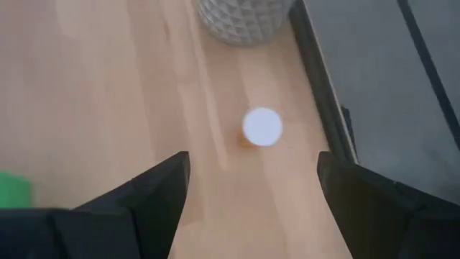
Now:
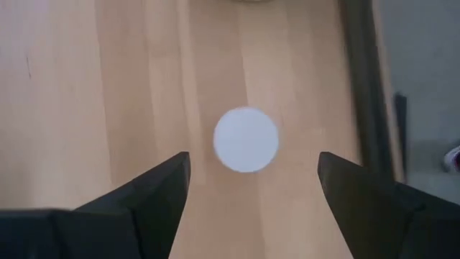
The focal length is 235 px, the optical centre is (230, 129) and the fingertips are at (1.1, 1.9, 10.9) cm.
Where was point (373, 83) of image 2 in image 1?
[327, 95]
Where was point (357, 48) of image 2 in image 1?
[315, 75]
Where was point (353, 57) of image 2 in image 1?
[313, 81]
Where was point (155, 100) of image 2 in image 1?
[186, 114]
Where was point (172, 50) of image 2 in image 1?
[195, 80]
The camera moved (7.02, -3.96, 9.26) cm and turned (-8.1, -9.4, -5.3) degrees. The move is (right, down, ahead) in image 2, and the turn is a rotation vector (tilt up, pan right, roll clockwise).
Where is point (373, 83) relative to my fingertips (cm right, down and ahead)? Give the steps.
In image 1: (327, 95)
Lens distortion: small, but the parallax is too slight for a reliable depth
Depth by eye ≈ 20.1 cm
Right of the camera ≈ 12.4 cm
Down from the camera ≈ -4.0 cm
From the fingertips = (right, down, depth) - fingertips = (12.4, -4.0, 20.1) - (1.1, 1.9, 10.9) = (11.3, -5.9, 9.2) cm
Is that point where the fingertips would close? no
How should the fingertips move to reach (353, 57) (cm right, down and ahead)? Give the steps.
In image 1: (313, 81)
Lens distortion: small, but the parallax is too slight for a reliable depth
Depth by eye ≈ 21.5 cm
Right of the camera ≈ 11.4 cm
Down from the camera ≈ -6.7 cm
From the fingertips = (right, down, depth) - fingertips = (11.4, -6.7, 21.5) - (1.1, 1.9, 10.9) = (10.3, -8.6, 10.6) cm
Is that point where the fingertips would close? no
